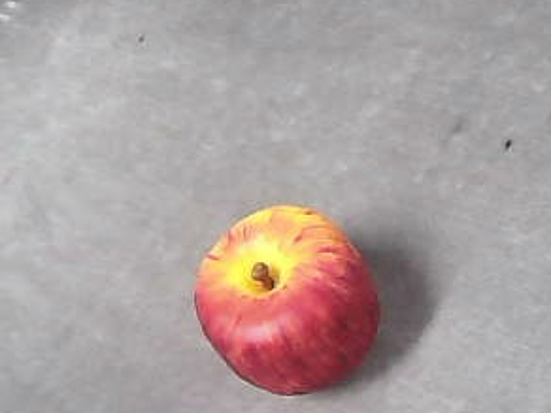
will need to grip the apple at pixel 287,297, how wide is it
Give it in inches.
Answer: 2.6
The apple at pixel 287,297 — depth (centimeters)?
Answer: 31.5
